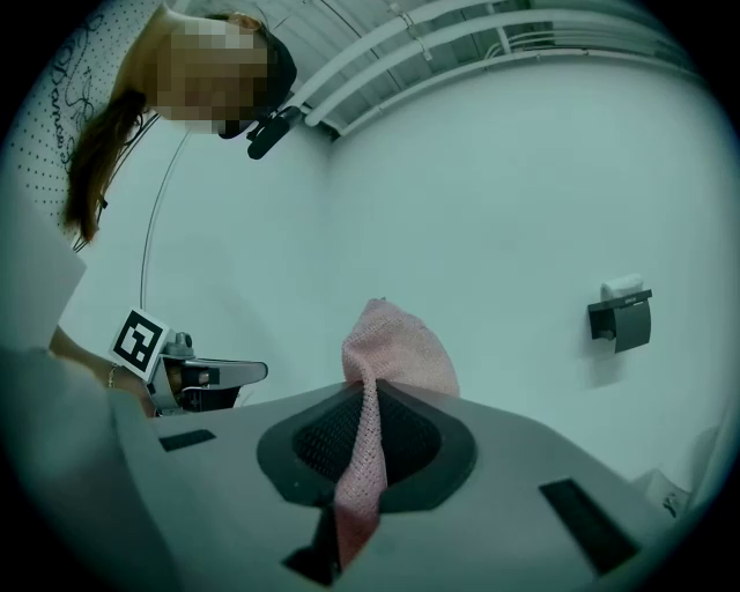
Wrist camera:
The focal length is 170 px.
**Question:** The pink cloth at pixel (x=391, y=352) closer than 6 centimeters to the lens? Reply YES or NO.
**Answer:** NO.

